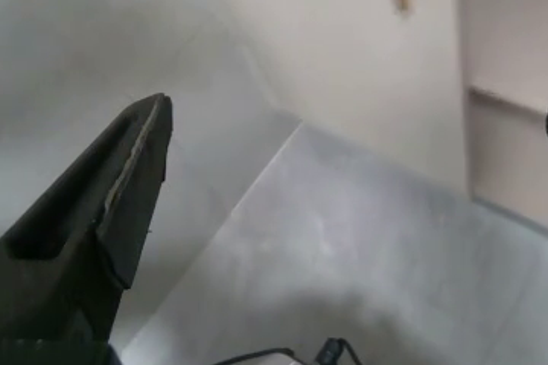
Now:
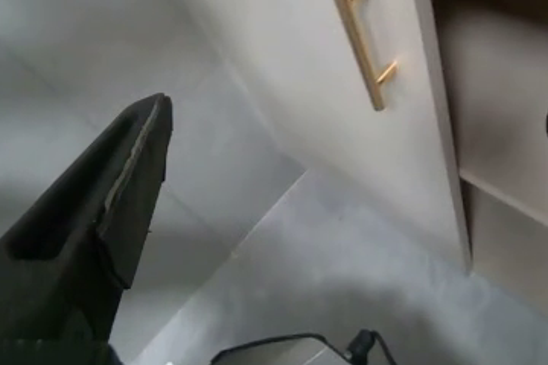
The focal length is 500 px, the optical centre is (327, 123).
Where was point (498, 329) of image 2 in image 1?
[499, 250]
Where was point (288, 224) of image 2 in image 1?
[285, 178]
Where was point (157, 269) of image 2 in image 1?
[163, 230]
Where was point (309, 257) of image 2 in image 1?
[310, 209]
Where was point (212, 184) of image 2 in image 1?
[212, 139]
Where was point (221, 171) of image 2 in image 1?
[220, 125]
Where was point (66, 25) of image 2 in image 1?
out of view
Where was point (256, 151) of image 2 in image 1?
[252, 105]
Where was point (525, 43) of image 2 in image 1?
out of view
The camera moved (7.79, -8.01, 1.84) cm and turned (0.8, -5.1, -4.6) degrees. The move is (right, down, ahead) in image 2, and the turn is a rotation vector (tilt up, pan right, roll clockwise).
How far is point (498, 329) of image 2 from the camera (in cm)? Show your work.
Match in image 1: (499, 250)
Lens distortion: small
With the camera's turn undone = (499, 250) rotated by (-0.8, 5.1, 4.6) degrees = (540, 278)
Disparity in y = 278 − 329 = -51 px
Pixels from centre = 278 − 123 = 155 px
Depth = (focal length × move down − pixels from centre × move ahead) / disparity = (500 × (-8.01) − 155 × 1.84) / (-51) = (-4005 − 285.2) / (-51) = -4290.2 / (-51) = 84.1 cm
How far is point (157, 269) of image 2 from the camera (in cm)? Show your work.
Match in image 1: (163, 230)
Lens distortion: small
With the camera's turn undone = (163, 230) rotated by (-0.8, 5.1, 4.6) degrees = (203, 223)
Disparity in x = 203 − 157 = 46 px
Pixels from centre = 203 − 327 = -124 px
Depth = (focal length × move right − pixels from centre × move ahead) / disparity = (500 × 7.79 − (-124) × 1.84) / 46 = (3895 − (-228.16)) / 46 = 4123.16 / 46 = 89.6 cm
